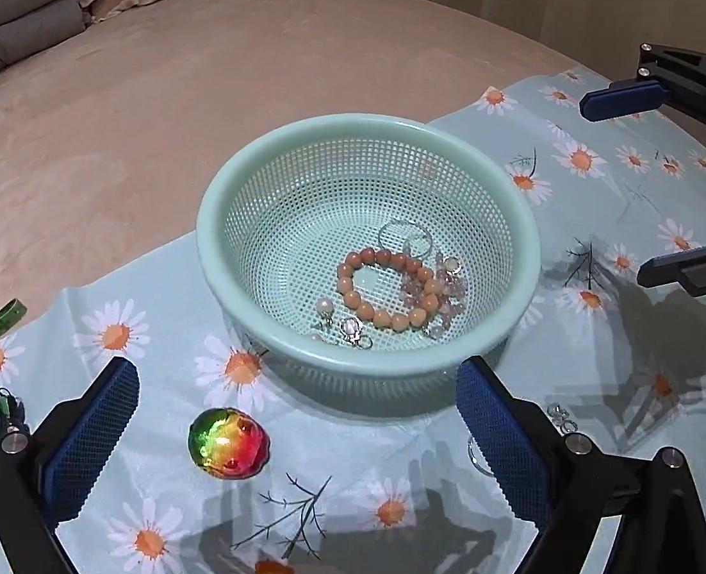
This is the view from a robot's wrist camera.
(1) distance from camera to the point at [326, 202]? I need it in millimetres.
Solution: The point at [326, 202] lies at roughly 326 mm from the camera.
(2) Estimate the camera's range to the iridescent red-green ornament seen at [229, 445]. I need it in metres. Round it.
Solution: The estimated depth of the iridescent red-green ornament seen at [229, 445] from the camera is 0.20 m.
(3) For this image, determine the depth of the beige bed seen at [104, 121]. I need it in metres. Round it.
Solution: The camera sees the beige bed seen at [104, 121] at a depth of 0.42 m.
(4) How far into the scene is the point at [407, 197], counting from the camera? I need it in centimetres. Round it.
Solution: In camera coordinates, the point at [407, 197] has a depth of 33 cm.
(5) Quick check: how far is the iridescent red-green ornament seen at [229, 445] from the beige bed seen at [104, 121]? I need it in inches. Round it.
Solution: Measured in 3D, the distance from the iridescent red-green ornament seen at [229, 445] to the beige bed seen at [104, 121] is 18 in.
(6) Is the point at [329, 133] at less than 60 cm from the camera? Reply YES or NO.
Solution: YES.
